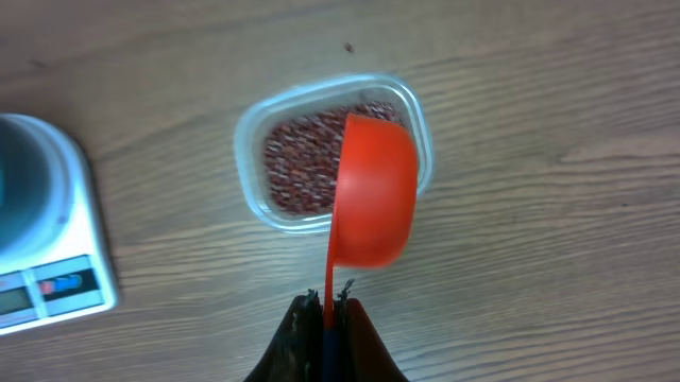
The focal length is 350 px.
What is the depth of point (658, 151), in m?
0.338
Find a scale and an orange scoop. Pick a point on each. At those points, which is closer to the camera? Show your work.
Scale: at (57, 281), depth ≈ 35.1 cm
Orange scoop: at (374, 207), depth ≈ 9.9 cm
Compare the depths: 9.9 < 35.1
Answer: orange scoop
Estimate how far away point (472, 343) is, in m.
0.345
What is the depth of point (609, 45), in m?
0.342
